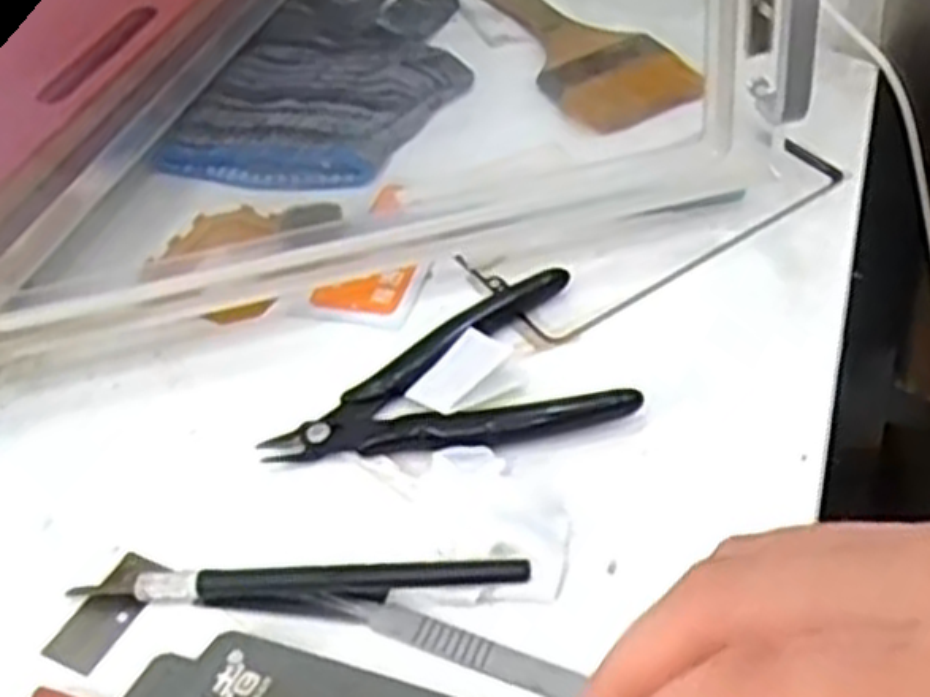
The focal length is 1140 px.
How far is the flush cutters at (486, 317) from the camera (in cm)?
38.7
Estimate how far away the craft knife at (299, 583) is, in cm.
33.3
